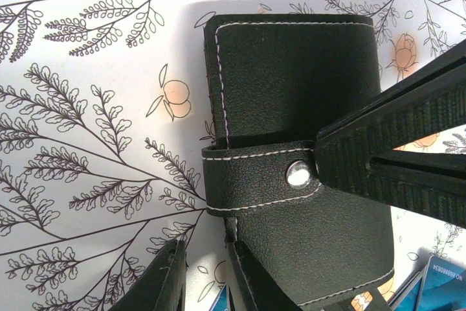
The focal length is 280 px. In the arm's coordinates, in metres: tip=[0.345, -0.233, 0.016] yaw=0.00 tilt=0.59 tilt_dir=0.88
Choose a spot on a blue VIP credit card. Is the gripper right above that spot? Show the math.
Blue VIP credit card: pixel (447, 291)
Spot straight below the gripper: (198, 248)
Offset right in the picture ≈ 0.143 m
Offset up in the picture ≈ -0.041 m
Picture right, in the arm's axes = (cos(yaw), sin(yaw)) = (cos(0.00), sin(0.00)) = (1.000, 0.000)
Picture up, in the arm's axes = (-sin(yaw), cos(yaw)) = (0.000, 1.000)
Move = offset right * picture right + offset up * picture up = 0.143 * (1.000, 0.000) + (-0.041) * (0.000, 1.000) = (0.143, -0.041) m
Goal = tip + move = (0.345, -0.233) + (0.143, -0.041) = (0.488, -0.274) m
Distance to move = sqrt(0.143^2 + (-0.041)^2) = 0.149 m
Lined up (within 0.02 m)? 0.149 >= 0.02, so no
